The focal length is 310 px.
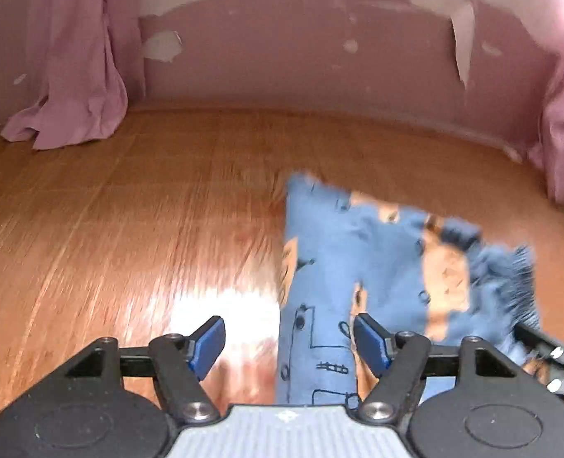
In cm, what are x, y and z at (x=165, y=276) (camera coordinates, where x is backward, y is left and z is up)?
(-21.1, 8.6, -3.4)

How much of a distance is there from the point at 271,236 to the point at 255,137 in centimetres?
20.8

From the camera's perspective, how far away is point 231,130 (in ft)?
1.392

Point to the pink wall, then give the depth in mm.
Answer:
[285, 43], 539 mm

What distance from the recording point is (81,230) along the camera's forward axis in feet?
0.773

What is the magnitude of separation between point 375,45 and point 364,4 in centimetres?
9.6

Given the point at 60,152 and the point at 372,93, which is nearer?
the point at 60,152

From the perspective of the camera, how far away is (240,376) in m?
0.164

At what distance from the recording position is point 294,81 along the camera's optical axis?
0.590 metres

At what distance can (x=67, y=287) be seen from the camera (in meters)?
0.188

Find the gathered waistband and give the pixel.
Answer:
(508, 287)

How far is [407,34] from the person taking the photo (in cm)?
51.3

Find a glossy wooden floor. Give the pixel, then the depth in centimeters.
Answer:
(99, 229), 24.0 centimeters

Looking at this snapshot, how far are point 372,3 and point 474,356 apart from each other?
2.172ft

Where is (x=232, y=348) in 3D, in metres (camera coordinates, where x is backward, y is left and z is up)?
(-0.178, 0.031, -0.075)

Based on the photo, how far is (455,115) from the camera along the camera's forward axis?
2.042 ft

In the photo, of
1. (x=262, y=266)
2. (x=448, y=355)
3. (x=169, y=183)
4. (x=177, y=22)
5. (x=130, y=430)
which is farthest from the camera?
(x=177, y=22)

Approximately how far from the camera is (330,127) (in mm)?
476

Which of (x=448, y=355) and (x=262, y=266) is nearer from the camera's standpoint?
(x=448, y=355)

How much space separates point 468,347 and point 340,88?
62.9 cm
